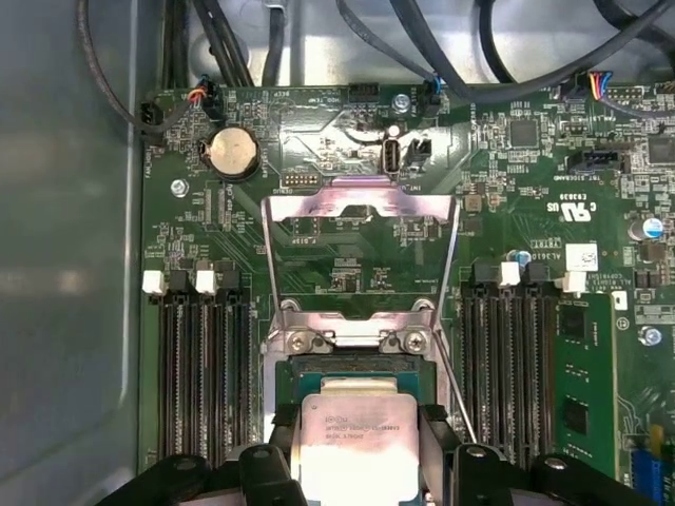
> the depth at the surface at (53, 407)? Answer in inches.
Approximately 5.0 in
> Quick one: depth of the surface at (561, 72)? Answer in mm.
Approximately 169 mm
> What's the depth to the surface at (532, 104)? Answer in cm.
Approximately 17.7 cm
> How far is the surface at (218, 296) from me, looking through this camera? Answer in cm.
Approximately 16.9 cm
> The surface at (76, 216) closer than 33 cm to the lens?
Yes
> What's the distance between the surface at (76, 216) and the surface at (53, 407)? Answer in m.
Approximately 0.060 m
